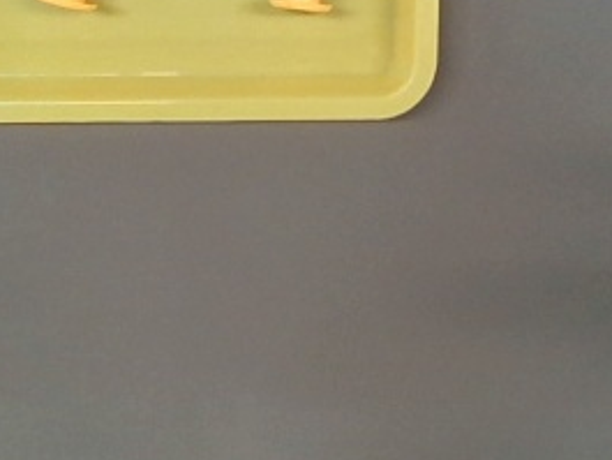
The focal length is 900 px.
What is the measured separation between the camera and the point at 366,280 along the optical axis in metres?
0.626

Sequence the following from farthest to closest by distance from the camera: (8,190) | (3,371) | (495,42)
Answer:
1. (3,371)
2. (8,190)
3. (495,42)

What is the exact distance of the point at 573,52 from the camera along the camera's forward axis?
1.876 ft

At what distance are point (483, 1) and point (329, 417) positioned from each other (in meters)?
0.314

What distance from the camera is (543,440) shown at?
2.176 feet

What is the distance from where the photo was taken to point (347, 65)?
0.579 meters

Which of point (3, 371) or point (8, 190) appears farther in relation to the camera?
point (3, 371)

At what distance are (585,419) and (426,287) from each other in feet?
0.518

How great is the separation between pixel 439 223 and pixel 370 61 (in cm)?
12.1

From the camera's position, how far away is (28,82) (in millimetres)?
583

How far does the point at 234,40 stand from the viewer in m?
0.576

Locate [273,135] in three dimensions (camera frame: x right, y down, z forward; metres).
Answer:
(-0.021, -0.063, 0.594)

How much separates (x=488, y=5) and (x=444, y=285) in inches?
7.59

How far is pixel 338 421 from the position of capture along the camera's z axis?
0.663 metres

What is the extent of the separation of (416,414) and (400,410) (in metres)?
0.012

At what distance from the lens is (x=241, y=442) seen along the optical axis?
670mm

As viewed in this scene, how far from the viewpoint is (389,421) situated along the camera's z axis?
662 millimetres

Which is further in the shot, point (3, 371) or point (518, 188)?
point (3, 371)

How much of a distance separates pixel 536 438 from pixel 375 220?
0.680ft

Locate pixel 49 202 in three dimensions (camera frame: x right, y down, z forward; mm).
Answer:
(-176, -19, 614)

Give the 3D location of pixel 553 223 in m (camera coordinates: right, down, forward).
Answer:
(0.169, -0.005, 0.609)

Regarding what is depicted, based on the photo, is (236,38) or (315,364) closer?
(236,38)

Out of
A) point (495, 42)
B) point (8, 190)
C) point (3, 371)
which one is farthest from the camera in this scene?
point (3, 371)
